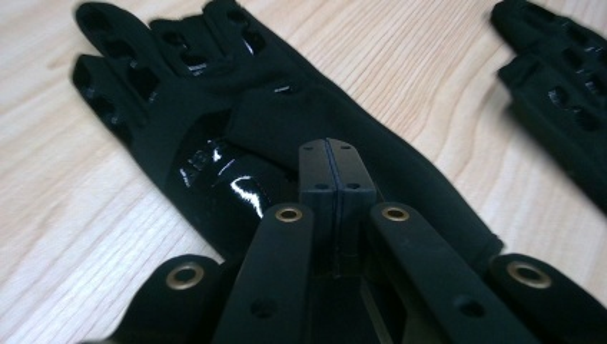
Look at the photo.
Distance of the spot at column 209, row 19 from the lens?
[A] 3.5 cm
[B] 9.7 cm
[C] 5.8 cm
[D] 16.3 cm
D

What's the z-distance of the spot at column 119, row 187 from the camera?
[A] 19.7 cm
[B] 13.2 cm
B

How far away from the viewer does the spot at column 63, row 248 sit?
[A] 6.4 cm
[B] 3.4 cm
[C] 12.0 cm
C

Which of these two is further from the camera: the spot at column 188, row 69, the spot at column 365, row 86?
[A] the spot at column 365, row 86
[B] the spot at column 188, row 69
A

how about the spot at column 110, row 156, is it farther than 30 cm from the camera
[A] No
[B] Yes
A

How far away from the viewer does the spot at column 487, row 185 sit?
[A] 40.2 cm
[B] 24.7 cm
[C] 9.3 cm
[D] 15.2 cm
D

